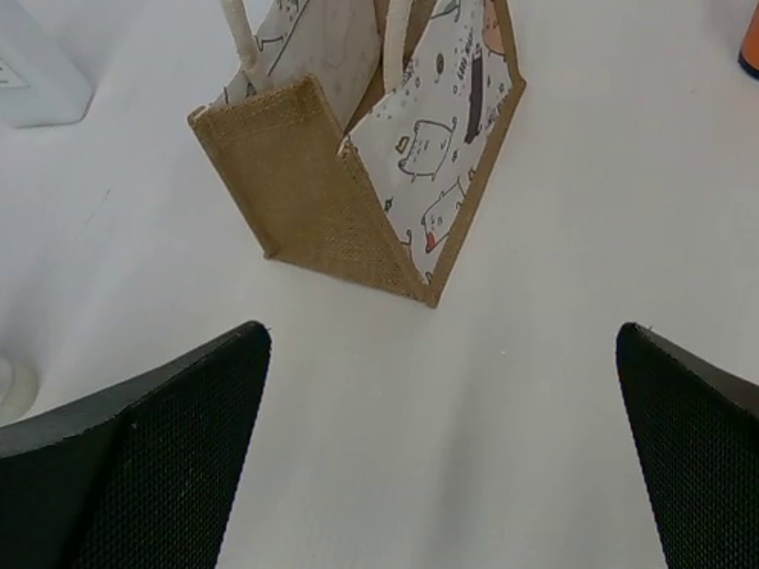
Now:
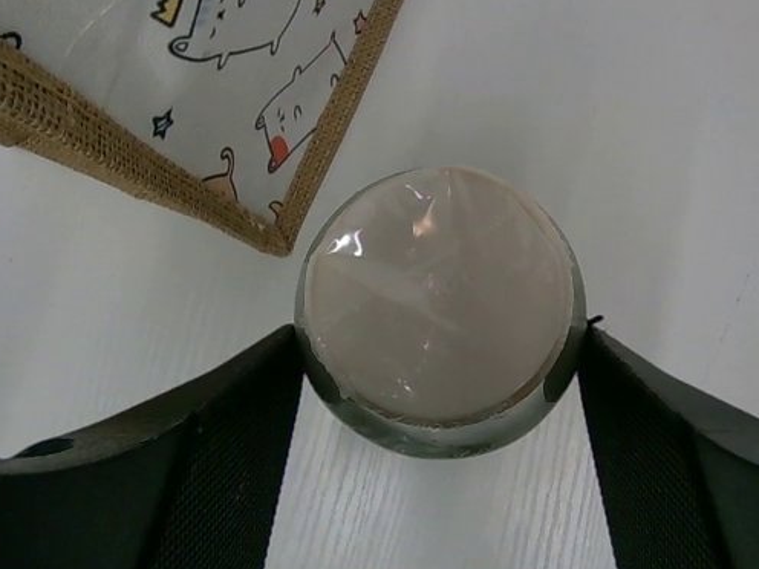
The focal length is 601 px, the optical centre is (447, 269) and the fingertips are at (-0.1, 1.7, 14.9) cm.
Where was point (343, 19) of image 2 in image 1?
[464, 169]
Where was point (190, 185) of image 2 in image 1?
[396, 243]
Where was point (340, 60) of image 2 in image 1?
[461, 194]
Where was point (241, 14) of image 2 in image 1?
[424, 153]
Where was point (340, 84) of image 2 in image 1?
[461, 208]
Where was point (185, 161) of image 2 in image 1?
[397, 226]
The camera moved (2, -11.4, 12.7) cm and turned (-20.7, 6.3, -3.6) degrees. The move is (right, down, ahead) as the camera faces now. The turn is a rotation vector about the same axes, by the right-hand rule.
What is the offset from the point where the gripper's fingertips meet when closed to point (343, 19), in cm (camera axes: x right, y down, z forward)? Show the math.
In image 1: (464, 169)
Lens distortion: small
With the camera's turn undone = (464, 169) rotated by (20.7, -6.3, 3.6) degrees = (410, -81)
Disparity in y = -81 − 19 = -100 px
Pixels from centre = -81 − 269 = -350 px
Depth = (focal length × move down − pixels from centre × move ahead) / disparity = (601 × (-11.4) − (-350) × 12.7) / (-100) = (-6851.4 − (-4445)) / (-100) = -2406.4 / (-100) = 24.1 cm
Right of the camera = (x − centre x) × depth / focal length = (343 − 447) × 24.1 / 601 = -4.2 cm
Down from the camera = (y − centre y) × depth / focal length = (19 − 269) × 24.1 / 601 = -10.0 cm
Offset = (right, down, depth) − fingertips = (-4.2, -10.0, 24.1) − (-0.1, 1.7, 14.9) = (-4.1, -11.7, 9.2) cm
Between the fingers? no
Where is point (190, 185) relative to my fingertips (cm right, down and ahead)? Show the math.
In image 1: (396, 243)
Lens distortion: small
With the camera's turn undone = (396, 243) rotated by (20.7, -6.3, 3.6) degrees = (330, 3)
Disparity in y = 3 − 185 = -182 px
Pixels from centre = 3 − 269 = -266 px
Depth = (focal length × move down − pixels from centre × move ahead) / disparity = (601 × (-11.4) − (-266) × 12.7) / (-182) = (-6851.4 − (-3378.2)) / (-182) = -3473.2 / (-182) = 19.1 cm
Right of the camera = (x − centre x) × depth / focal length = (190 − 447) × 19.1 / 601 = -8.2 cm
Down from the camera = (y − centre y) × depth / focal length = (185 − 269) × 19.1 / 601 = -2.7 cm
Offset = (right, down, depth) − fingertips = (-8.2, -2.7, 19.1) − (-0.1, 1.7, 14.9) = (-8.1, -4.4, 4.2) cm
Between the fingers? no
